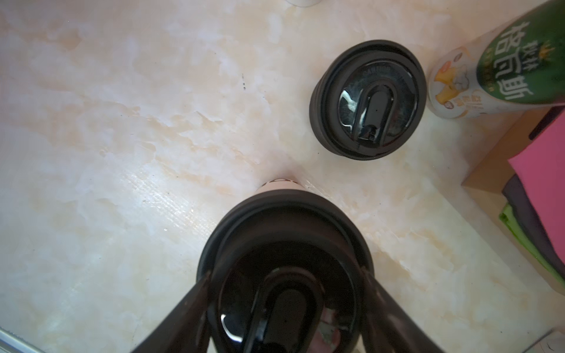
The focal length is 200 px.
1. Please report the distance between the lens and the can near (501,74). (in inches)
Close to 5.6 inches.
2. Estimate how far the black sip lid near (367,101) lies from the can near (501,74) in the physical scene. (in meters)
Around 0.093 meters, point to point.
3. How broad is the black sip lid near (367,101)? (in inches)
Something like 3.2 inches.
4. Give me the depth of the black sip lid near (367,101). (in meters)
Estimated at 0.152 meters.
